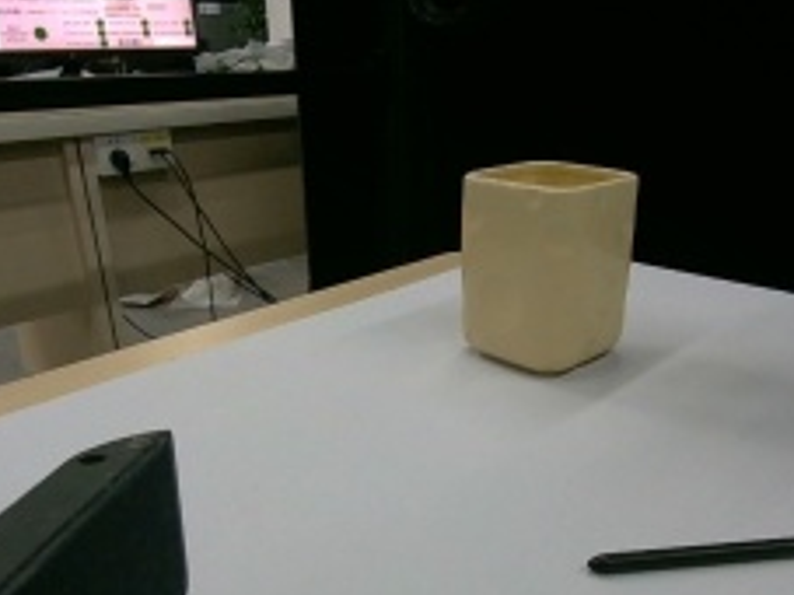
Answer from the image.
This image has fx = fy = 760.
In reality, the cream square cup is 0.10 meters wide.
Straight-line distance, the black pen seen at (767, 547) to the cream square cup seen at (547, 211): 0.21 meters.
